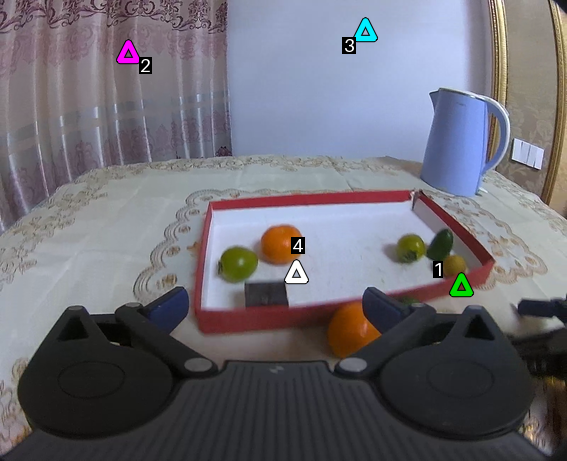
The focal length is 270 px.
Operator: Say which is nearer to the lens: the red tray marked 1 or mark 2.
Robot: The red tray marked 1.
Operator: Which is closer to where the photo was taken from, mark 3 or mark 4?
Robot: Going with mark 4.
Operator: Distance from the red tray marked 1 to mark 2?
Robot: Estimated: 109.0 centimeters.
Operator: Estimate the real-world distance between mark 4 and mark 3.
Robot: The distance is about 109.0 centimeters.
